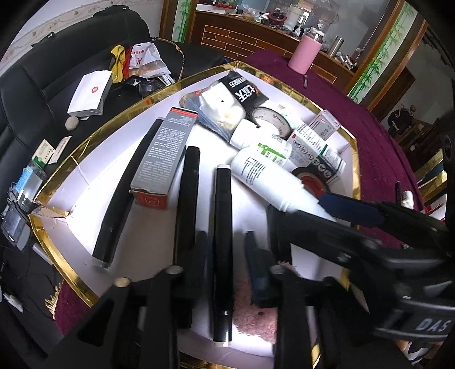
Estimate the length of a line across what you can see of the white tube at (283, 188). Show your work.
Real span: about 3.0 cm
Edges: (272, 205), (293, 175)
Span in pixels = sqrt((293 - 272)^2 + (205 - 175)^2) = 37 px
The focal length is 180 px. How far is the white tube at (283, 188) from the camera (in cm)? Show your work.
Distance = focal length * real span / span in pixels = 180 * 3.0 / 37 = 14.6 cm
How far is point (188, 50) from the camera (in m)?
0.828
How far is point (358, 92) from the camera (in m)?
0.939
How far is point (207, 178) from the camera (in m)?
0.154
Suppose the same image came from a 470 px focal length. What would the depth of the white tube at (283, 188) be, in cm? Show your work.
Distance = focal length * real span / span in pixels = 470 * 3.0 / 37 = 38.1 cm
